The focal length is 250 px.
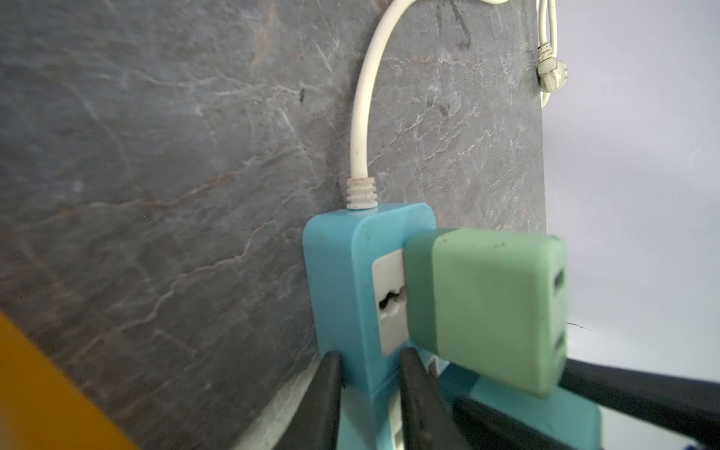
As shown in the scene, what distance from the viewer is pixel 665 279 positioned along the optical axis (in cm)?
34.5

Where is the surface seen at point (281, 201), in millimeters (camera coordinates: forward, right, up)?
(95, -31, 7)

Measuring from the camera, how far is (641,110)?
0.315m

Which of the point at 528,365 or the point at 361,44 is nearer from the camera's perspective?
the point at 528,365

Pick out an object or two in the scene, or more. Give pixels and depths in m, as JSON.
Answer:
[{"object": "blue power strip", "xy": [342, 280], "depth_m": 0.085}, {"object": "plug", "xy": [486, 308], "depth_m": 0.072}]

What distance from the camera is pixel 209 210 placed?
0.260 feet

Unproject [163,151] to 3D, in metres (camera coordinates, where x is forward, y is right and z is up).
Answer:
(0.071, -0.057, 0.018)

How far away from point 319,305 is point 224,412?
0.043 m

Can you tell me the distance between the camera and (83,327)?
6.2cm

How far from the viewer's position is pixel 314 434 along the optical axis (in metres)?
0.059

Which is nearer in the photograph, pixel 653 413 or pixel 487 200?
pixel 653 413

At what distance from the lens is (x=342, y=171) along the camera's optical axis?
0.114 metres

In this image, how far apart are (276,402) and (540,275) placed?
98 millimetres

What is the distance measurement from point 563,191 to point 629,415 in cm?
37.9

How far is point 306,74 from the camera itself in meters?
0.102

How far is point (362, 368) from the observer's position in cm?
8.5

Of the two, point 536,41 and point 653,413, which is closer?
point 653,413

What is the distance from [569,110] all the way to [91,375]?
0.489 metres
